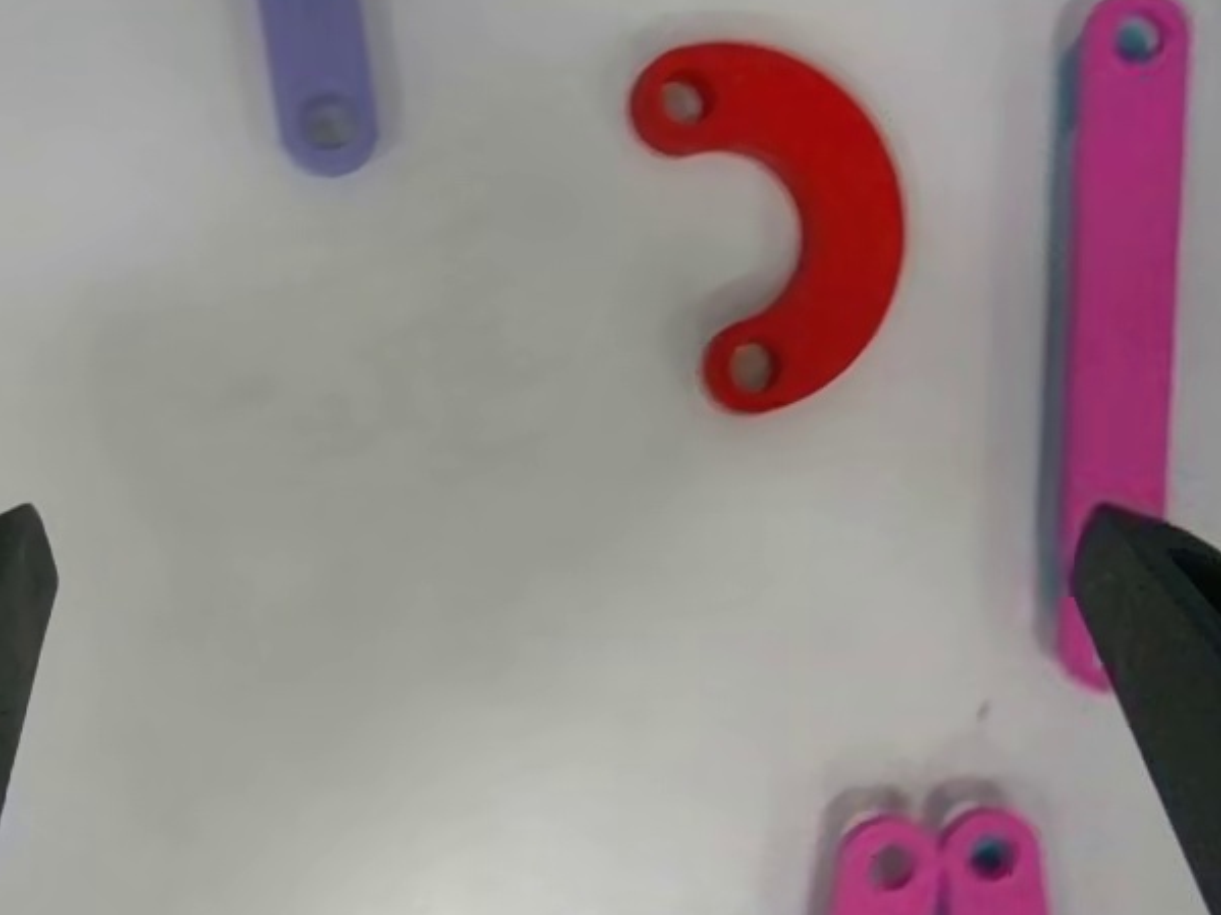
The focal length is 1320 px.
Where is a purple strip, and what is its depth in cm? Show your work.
Pixel: (308, 23)
Endpoints: (262, 32), (362, 15)
Size in the image = √((362 − 262)² + (32 − 15)²) = 101 px
Real size ≈ 1.8 cm
Depth = focal length × real size / size in the image = 1320 × 1.8 / 101 = 23.5 cm
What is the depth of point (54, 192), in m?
0.238
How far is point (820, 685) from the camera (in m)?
0.258
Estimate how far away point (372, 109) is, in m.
0.236
